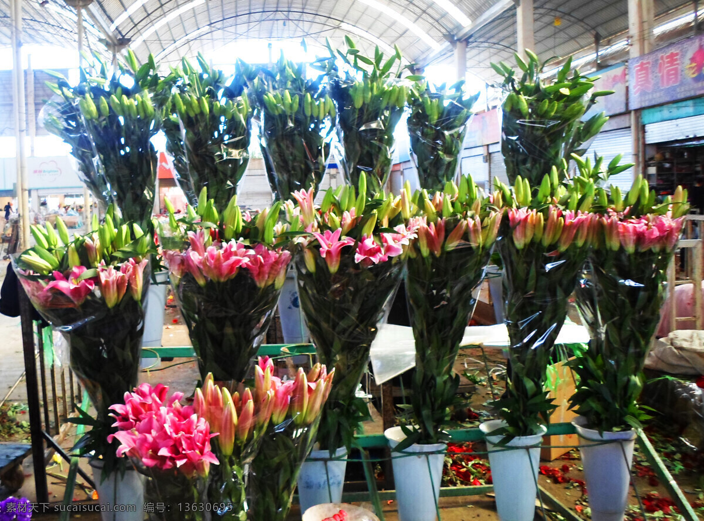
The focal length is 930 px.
<question>Which one is less deep in the scene, the bouquet of lilies at (347, 286) or the flower bucket at (291, 312)?</question>
<answer>the bouquet of lilies</answer>
